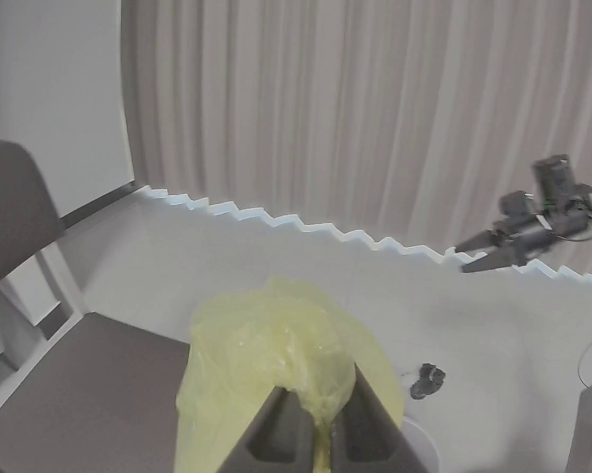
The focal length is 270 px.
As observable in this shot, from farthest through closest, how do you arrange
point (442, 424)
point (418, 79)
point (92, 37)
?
1. point (92, 37)
2. point (418, 79)
3. point (442, 424)

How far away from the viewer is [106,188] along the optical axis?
1.75m

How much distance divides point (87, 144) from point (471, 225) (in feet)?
7.86

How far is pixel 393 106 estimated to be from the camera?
1174 millimetres

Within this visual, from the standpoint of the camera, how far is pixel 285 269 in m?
1.33

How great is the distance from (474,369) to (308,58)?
1.56 m

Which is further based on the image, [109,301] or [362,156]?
[362,156]

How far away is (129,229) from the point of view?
1.57m

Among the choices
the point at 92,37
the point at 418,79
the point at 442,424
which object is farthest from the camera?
the point at 92,37

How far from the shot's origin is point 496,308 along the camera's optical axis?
1.10 metres

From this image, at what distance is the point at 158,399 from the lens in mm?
369

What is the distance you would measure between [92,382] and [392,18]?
1.57 metres

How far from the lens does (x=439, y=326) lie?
1.04 m

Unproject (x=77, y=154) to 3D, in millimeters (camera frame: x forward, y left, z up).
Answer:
(1454, 1417, 496)

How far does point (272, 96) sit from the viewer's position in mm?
1344

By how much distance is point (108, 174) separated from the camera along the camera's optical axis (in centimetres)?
173.3

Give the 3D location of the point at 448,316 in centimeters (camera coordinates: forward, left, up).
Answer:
(107.9, -65.6, -36.2)

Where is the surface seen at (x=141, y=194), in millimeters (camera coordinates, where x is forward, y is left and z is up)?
(2016, 1235, 310)

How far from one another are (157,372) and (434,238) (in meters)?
1.44

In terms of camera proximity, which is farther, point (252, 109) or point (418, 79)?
point (252, 109)

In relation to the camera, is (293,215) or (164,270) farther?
(293,215)

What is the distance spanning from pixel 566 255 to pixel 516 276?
0.37 m

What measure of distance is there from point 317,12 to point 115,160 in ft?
5.49
